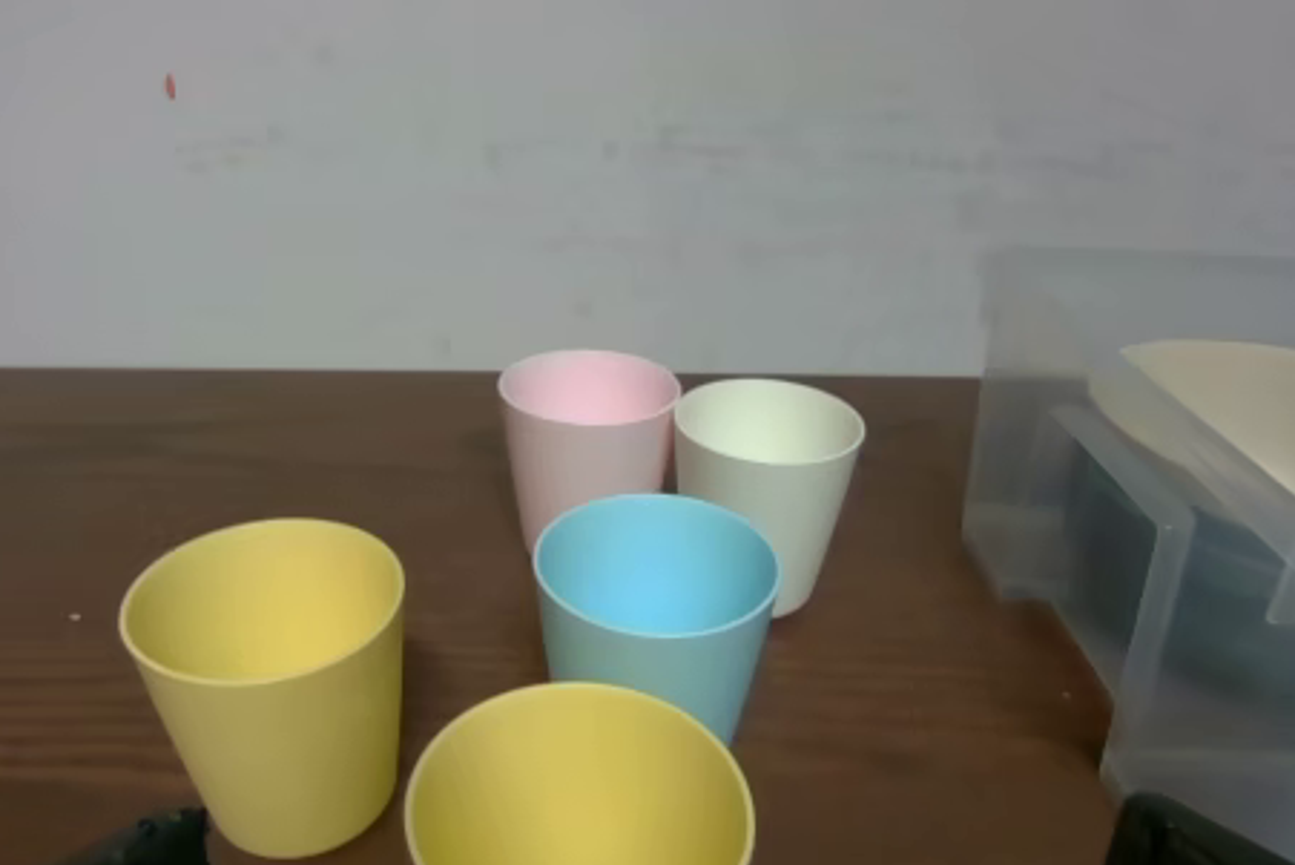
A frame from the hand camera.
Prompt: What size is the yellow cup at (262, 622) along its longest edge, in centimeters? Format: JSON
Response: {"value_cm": 10.0}

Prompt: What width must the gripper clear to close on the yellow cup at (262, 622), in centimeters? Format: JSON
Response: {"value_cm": 6.6}

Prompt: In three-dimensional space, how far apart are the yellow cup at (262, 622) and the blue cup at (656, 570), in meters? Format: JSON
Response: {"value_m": 0.128}

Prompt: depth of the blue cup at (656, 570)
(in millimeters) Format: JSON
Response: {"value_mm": 322}

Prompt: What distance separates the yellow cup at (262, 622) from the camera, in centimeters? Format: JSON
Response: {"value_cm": 29.3}

